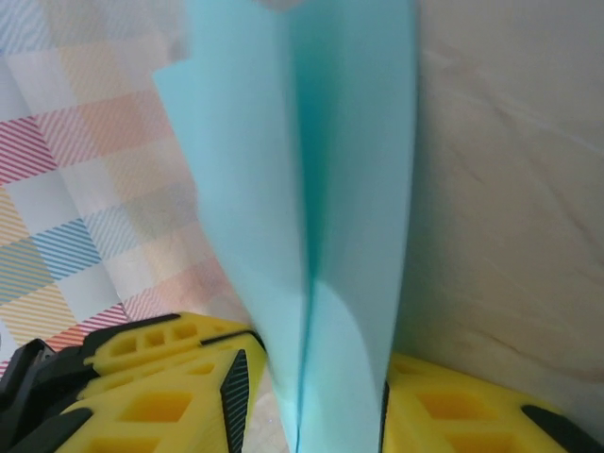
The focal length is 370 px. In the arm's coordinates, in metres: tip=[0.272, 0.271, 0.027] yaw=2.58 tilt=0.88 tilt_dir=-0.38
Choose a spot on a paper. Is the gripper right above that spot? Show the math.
Paper: pixel (290, 106)
Where the gripper would land: (343, 338)
Offset right in the picture ≈ -0.019 m
Offset up in the picture ≈ 0.059 m
Picture right, in the arm's axes = (cos(yaw), sin(yaw)) = (cos(2.58), sin(2.58)) = (-0.846, 0.533)
Picture up, in the arm's axes = (-sin(yaw), cos(yaw)) = (-0.533, -0.846)
Move = offset right × picture right + offset up × picture up = -0.019 × (-0.846, 0.533) + 0.059 × (-0.533, -0.846) = (-0.015, -0.060) m
Goal = tip + move = (0.272, 0.271) + (-0.015, -0.060) = (0.257, 0.211) m
Length of the move = √((-0.015)² + (-0.060)²) = 0.062 m
Lined up (within 0.02 m)? 0.062 ≥ 0.02, so no
